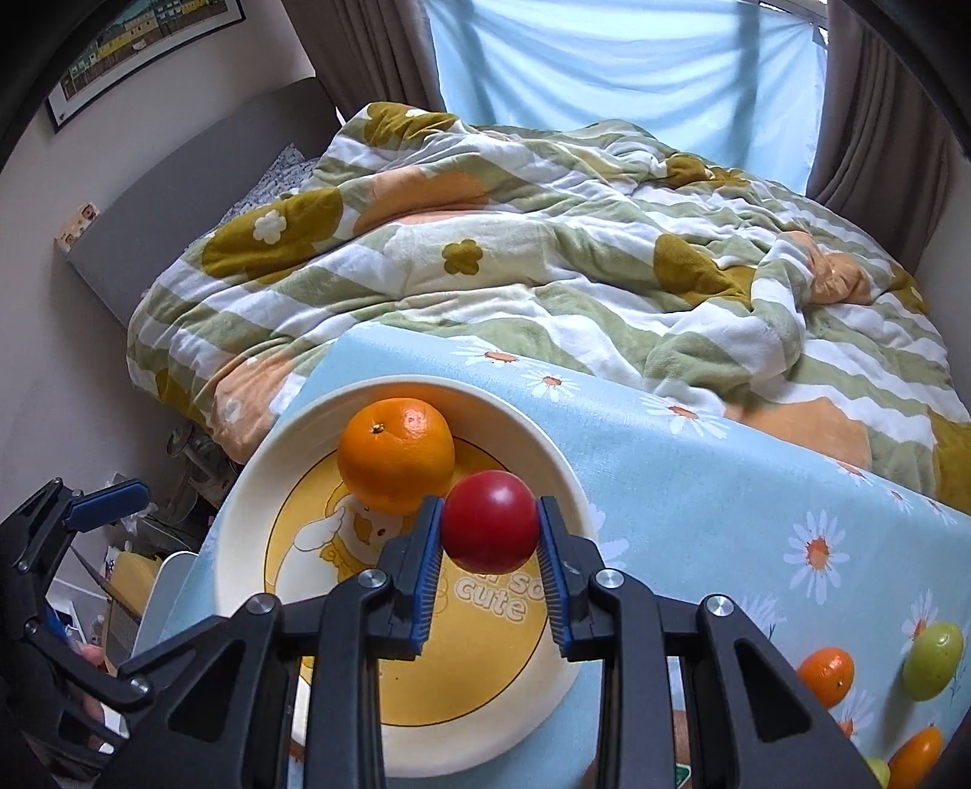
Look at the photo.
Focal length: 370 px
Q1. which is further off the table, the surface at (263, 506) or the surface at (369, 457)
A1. surface at (369, 457)

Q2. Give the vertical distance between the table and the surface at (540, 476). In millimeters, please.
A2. 27

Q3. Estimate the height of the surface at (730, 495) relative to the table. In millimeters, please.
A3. 0

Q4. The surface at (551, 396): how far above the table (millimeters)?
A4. 0

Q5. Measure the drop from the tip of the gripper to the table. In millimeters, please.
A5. 58

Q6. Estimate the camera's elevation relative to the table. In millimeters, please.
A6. 186

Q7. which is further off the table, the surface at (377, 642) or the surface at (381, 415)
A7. surface at (377, 642)

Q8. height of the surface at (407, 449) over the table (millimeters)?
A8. 50

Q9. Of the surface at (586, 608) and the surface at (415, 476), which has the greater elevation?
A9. surface at (586, 608)

